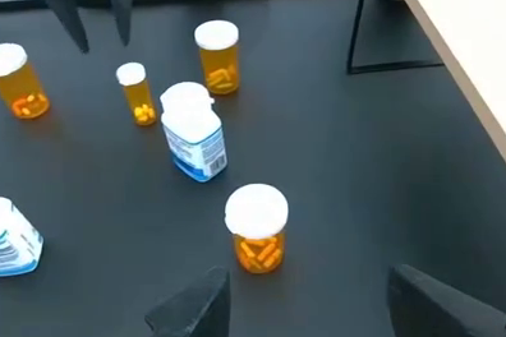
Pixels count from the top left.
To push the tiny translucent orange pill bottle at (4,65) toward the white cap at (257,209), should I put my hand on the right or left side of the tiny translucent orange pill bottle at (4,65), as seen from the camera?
left
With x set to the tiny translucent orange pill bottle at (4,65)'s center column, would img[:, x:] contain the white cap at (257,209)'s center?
yes
